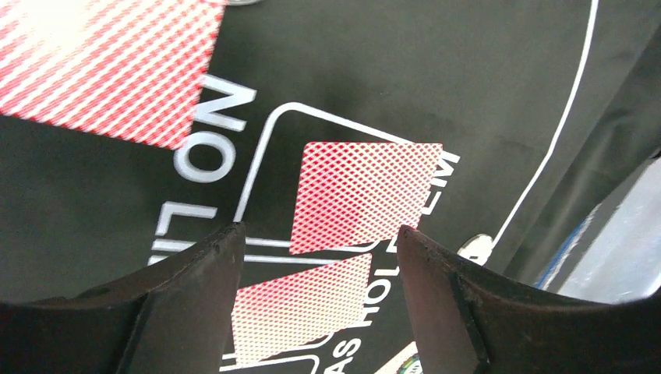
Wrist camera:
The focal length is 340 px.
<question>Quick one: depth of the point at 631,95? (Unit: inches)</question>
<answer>~10.5 in.</answer>
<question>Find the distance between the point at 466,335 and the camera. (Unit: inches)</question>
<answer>~3.1 in.</answer>
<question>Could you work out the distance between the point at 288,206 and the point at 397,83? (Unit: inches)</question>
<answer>~3.1 in.</answer>
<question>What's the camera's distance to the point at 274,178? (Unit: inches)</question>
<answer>~6.1 in.</answer>
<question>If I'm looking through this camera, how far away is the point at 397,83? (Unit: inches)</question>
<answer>~6.3 in.</answer>
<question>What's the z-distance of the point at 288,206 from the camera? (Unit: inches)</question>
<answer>~6.5 in.</answer>
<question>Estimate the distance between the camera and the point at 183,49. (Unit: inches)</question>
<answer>~4.5 in.</answer>
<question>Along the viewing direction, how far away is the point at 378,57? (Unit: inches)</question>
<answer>~5.9 in.</answer>
